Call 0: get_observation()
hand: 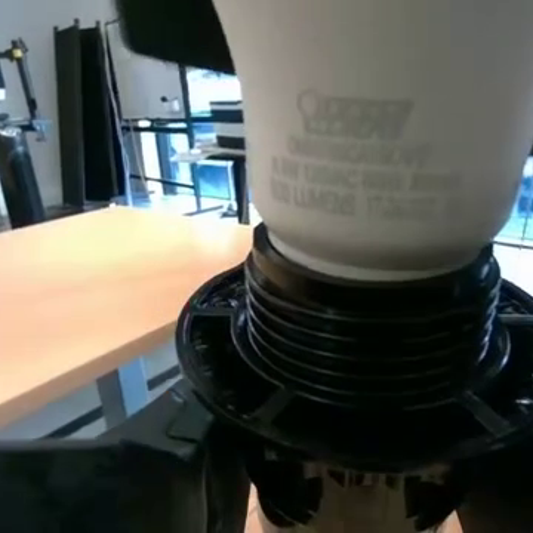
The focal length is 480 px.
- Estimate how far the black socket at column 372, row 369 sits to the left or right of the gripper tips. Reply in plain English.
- 0.2 centimeters right to line up with the black socket at column 372, row 369.
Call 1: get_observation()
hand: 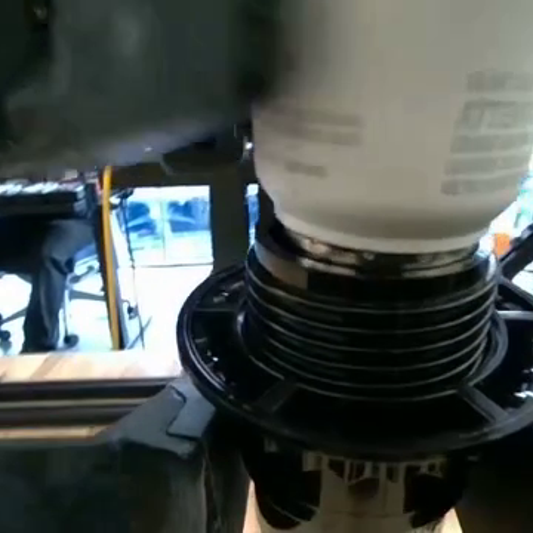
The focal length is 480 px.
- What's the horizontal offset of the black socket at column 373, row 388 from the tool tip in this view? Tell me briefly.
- Approximately 0.2 centimeters right.
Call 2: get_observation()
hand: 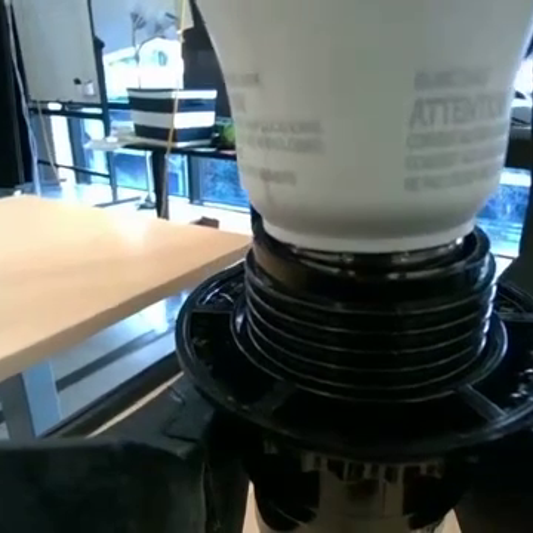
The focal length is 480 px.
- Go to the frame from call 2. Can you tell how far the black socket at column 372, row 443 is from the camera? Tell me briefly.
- Roughly 6.1 centimeters.
